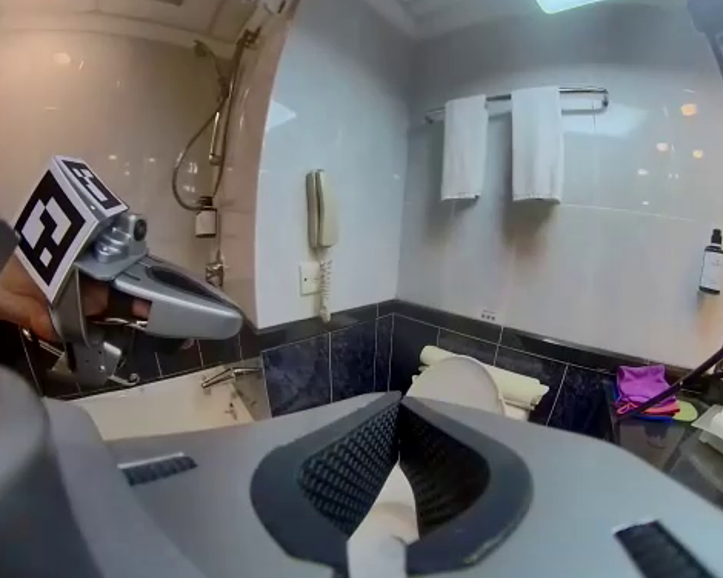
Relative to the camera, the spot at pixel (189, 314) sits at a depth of 0.158 m.
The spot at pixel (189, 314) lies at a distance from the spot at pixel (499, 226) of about 0.764 m.
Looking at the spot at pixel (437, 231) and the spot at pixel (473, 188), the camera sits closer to the spot at pixel (473, 188).
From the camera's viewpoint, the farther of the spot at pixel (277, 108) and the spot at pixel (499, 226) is the spot at pixel (499, 226).
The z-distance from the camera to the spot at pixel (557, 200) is 0.424 m.
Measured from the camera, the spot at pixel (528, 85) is 0.471 m away.
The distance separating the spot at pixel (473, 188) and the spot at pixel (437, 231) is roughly 0.226 m.
